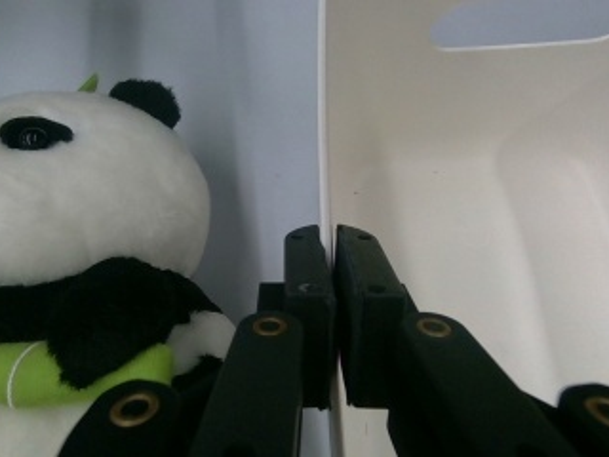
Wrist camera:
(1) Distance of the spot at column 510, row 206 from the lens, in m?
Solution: 0.243m
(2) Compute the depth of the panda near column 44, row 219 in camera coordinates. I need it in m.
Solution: 0.142m
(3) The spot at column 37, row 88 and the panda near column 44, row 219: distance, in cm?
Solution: 20.1cm
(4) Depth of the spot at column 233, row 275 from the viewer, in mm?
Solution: 243mm
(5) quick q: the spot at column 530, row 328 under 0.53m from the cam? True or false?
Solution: true
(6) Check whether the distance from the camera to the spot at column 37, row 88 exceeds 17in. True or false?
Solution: false
